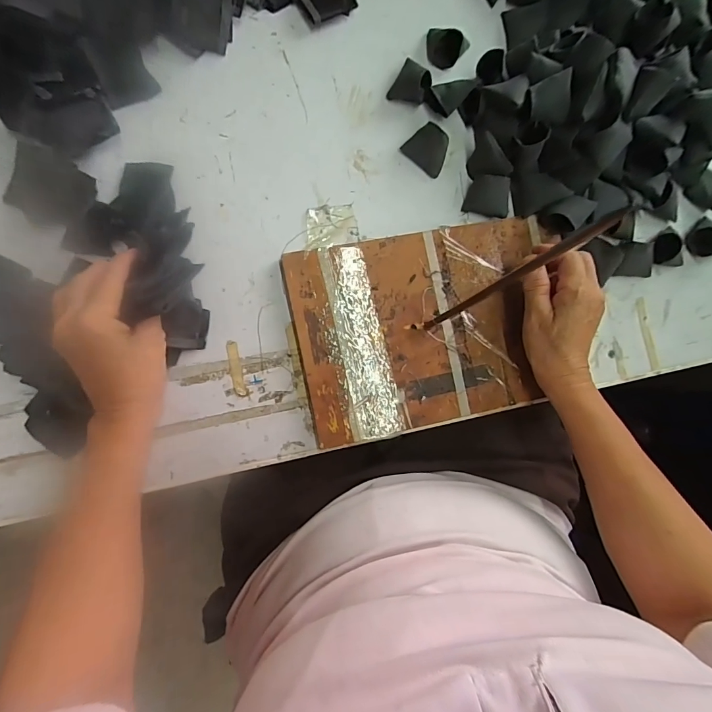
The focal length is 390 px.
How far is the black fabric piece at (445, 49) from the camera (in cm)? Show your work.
Edge pixels: (426, 45), (469, 45)
Actual size ≈ 4.2 cm
Size in the image = 469 − 426 = 43 px
Distance from the camera = focal length × actual size / size in the image = 390 × 4.2 / 43 = 38.1 cm
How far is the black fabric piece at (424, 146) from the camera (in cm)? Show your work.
Edge pixels: (401, 145), (438, 176)
Actual size ≈ 4.5 cm
Size in the image = √((438 − 401)² + (176 − 145)²) = 48 px
Distance from the camera = focal length × actual size / size in the image = 390 × 4.5 / 48 = 36.6 cm
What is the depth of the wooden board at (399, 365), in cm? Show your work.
Edge pixels: (282, 281), (539, 239)
Actual size ≈ 24.1 cm
Size in the image = √((539 − 282)² + (281 − 239)²) = 260 px
Distance from the camera = focal length × actual size / size in the image = 390 × 24.1 / 260 = 36.1 cm
